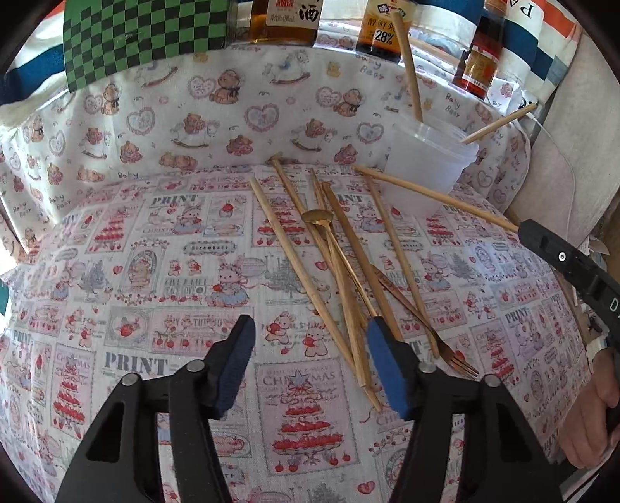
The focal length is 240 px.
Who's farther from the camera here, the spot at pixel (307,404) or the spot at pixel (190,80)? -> the spot at pixel (190,80)
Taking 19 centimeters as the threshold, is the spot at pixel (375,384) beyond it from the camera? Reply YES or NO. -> NO
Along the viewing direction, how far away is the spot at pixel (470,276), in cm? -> 20.6 centimeters
